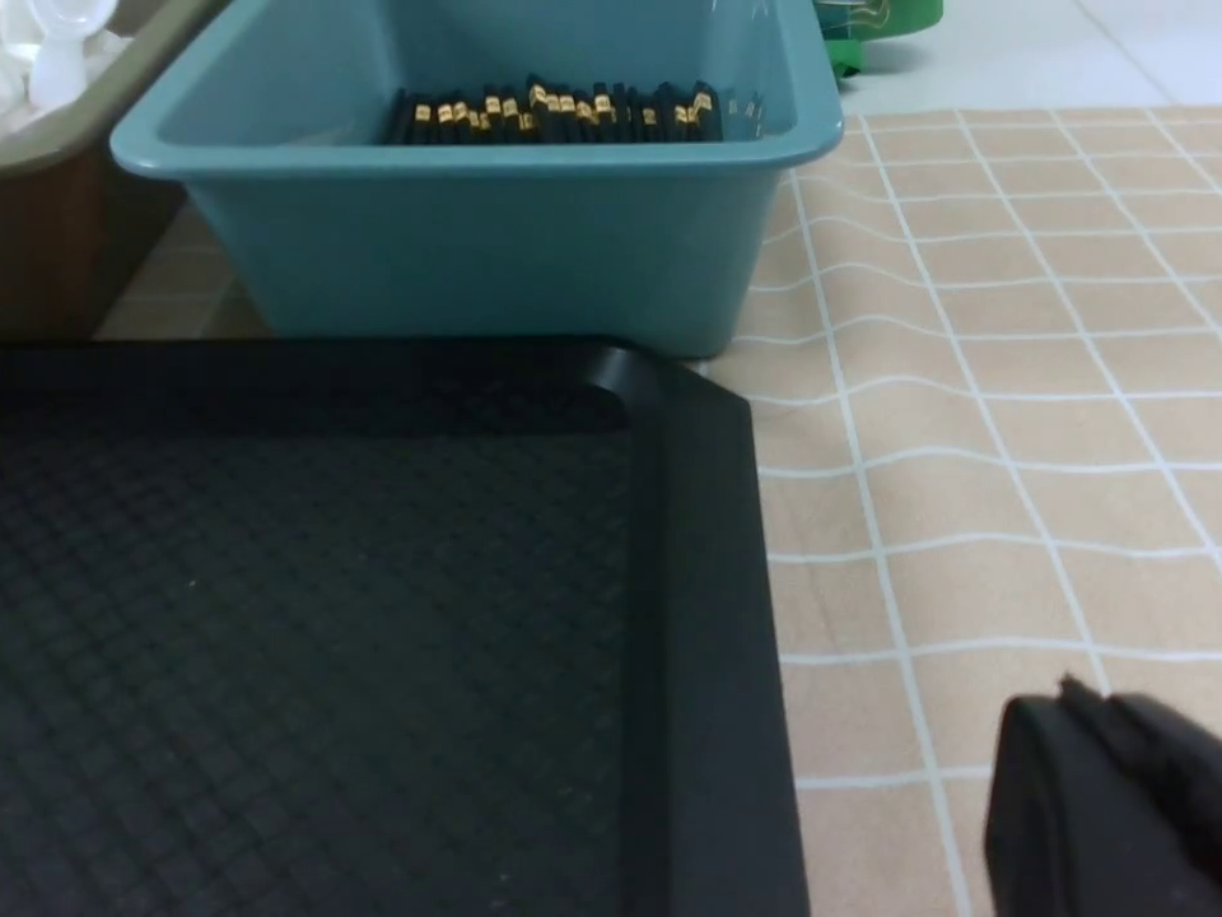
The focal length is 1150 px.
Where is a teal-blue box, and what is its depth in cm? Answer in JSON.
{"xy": [483, 242], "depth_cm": 37.9}
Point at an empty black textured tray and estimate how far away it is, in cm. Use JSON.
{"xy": [201, 613], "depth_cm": 32.5}
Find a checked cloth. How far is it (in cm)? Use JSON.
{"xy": [1095, 420], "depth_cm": 39.1}
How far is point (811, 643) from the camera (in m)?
0.317
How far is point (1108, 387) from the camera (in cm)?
40.6
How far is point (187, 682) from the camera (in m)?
0.305
